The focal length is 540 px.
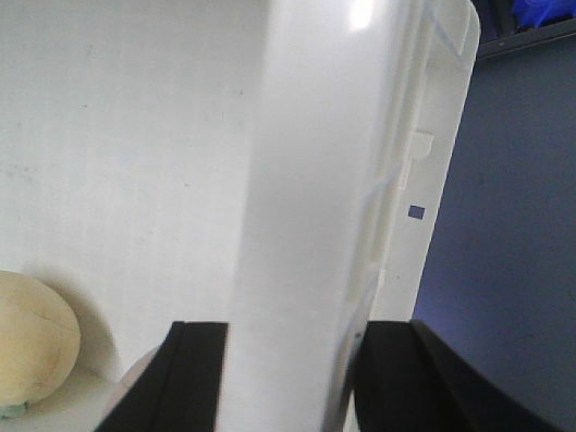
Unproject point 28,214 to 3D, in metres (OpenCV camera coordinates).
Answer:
(-0.179, -0.001, 0.374)

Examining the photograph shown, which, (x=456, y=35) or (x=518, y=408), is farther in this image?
(x=456, y=35)

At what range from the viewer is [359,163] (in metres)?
0.074

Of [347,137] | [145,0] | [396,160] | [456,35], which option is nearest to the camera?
[347,137]

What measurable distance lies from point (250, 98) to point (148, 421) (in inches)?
9.62

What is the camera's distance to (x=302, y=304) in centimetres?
7.8

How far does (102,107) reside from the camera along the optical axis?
34.3cm

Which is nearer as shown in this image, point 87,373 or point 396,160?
point 396,160

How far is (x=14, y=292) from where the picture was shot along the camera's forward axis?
32.4 centimetres

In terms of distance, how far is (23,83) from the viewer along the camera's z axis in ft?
1.164

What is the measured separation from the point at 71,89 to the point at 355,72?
1.040ft

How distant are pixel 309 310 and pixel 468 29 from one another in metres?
0.183

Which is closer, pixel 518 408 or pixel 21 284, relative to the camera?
pixel 518 408

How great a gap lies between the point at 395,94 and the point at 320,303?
0.115 ft

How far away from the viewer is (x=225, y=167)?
31.8 cm

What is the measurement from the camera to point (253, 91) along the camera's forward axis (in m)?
0.302

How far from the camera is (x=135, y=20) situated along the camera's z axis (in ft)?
1.068

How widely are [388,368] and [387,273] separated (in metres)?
0.165

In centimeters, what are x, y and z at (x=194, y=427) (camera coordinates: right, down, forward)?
(-1.4, 3.1, 8.0)

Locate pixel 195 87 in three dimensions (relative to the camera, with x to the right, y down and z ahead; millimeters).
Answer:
(-55, -76, 318)

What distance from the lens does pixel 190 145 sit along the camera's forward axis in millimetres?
326

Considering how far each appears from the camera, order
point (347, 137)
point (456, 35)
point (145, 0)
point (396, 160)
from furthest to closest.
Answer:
point (145, 0) → point (456, 35) → point (396, 160) → point (347, 137)

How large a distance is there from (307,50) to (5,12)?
1.146ft
